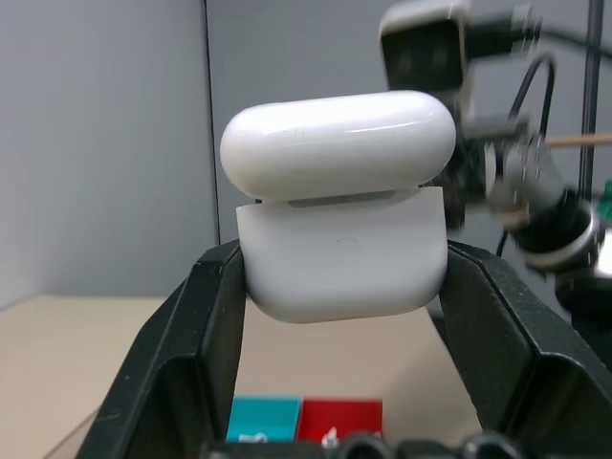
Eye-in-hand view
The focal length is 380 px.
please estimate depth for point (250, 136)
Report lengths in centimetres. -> It's about 7.6 centimetres away.
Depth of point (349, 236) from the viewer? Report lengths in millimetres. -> Somewhere near 87 millimetres.
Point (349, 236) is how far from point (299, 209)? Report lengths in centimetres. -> I'd say 1.3 centimetres.
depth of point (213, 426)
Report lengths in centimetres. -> Around 6.8 centimetres.
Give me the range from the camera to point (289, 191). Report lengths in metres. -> Approximately 0.081 metres.
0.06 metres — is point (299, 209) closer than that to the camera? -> Nope.
